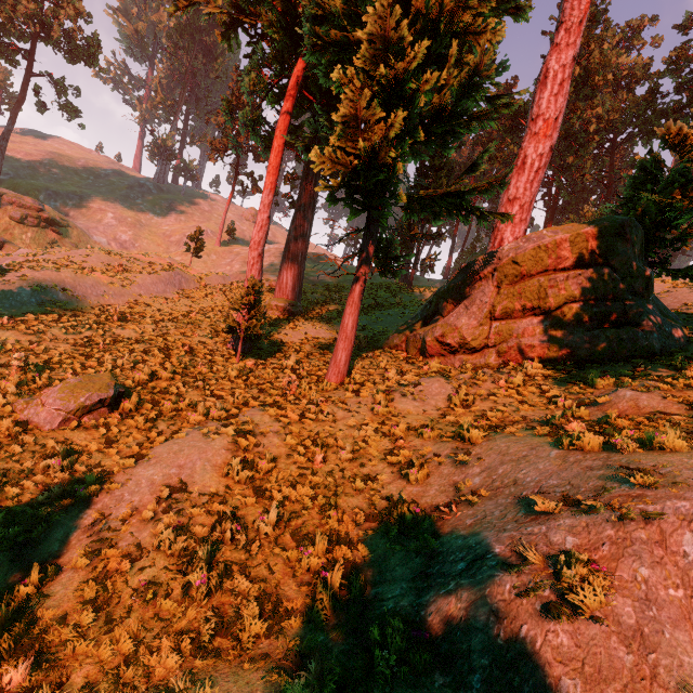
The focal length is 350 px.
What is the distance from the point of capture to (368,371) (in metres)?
14.0

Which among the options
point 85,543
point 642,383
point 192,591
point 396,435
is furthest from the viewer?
point 642,383

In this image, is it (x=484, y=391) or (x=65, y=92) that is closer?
(x=484, y=391)

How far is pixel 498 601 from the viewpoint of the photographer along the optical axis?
3.40 m

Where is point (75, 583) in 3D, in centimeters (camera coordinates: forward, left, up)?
(507, 397, -346)

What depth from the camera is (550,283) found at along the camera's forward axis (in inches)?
485

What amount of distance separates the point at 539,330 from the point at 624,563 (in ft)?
35.0

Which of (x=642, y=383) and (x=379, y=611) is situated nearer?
(x=379, y=611)

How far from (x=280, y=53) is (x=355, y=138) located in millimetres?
11829

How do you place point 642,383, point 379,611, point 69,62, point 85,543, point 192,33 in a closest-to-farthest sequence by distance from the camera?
point 379,611 < point 85,543 < point 642,383 < point 69,62 < point 192,33

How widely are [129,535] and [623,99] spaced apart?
201ft

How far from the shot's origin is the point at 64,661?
3.96m

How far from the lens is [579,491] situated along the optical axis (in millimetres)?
4328

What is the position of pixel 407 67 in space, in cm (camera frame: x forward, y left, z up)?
(820, -145, 660)

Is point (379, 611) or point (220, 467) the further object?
point (220, 467)

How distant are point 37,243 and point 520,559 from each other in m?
50.4

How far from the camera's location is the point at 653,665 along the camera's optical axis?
2.82m

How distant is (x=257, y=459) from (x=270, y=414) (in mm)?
1872

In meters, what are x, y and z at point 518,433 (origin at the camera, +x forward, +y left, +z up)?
(6.62, -3.28, -1.66)

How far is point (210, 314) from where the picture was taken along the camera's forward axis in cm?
2042

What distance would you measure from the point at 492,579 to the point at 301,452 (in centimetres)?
458

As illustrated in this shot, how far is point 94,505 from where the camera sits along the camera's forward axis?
6.39 m

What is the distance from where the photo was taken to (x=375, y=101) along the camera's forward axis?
29.0ft
